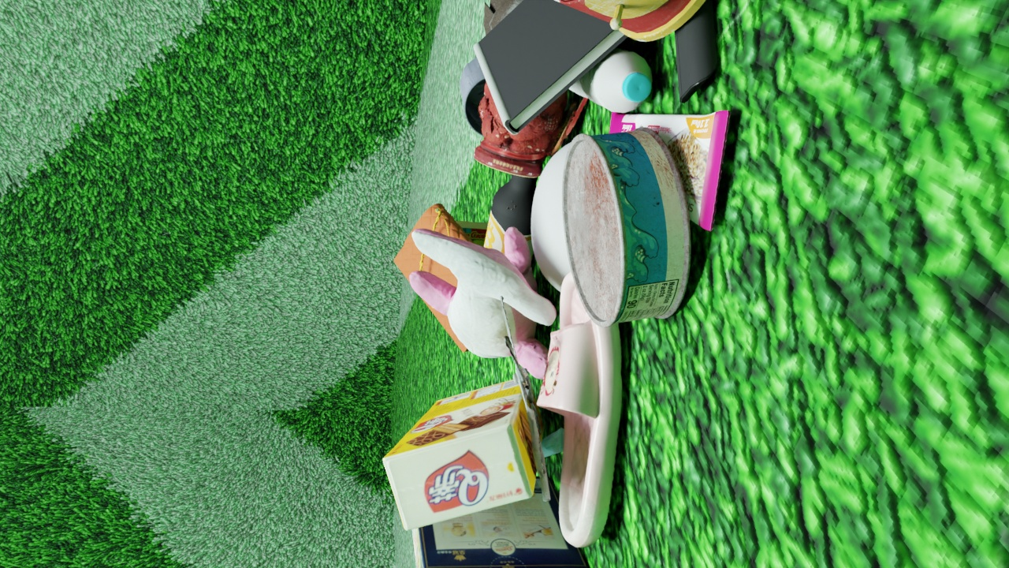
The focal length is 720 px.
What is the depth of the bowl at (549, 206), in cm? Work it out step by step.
Edges: (562, 147), (558, 290)
Actual size parallel to the image plane ≈ 13.4 cm
Size in the image = √((562 - 558)² + (290 - 147)²) = 143 px
Distance from the camera = focal length · actual size / size in the image = 720 · 13.4 / 143 = 67.5 cm
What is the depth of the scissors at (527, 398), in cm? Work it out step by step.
Edges: (503, 302), (550, 500)
Actual size parallel to the image plane ≈ 17.1 cm
Size in the image = √((550 - 503)² + (500 - 302)²) = 204 px
Distance from the camera = focal length · actual size / size in the image = 720 · 17.1 / 204 = 60.4 cm
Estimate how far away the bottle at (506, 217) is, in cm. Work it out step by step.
Edges: (514, 175), (503, 251)
Actual size parallel to the image plane ≈ 8.7 cm
Size in the image = √((514 - 503)² + (251 - 175)²) = 77 px
Distance from the camera = focal length · actual size / size in the image = 720 · 8.7 / 77 = 81.4 cm
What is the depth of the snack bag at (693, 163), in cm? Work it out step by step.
Edges: (708, 114), (707, 230)
Actual size parallel to the image plane ≈ 8.2 cm
Size in the image = √((708 - 707)² + (230 - 114)²) = 116 px
Distance from the camera = focal length · actual size / size in the image = 720 · 8.2 / 116 = 50.9 cm
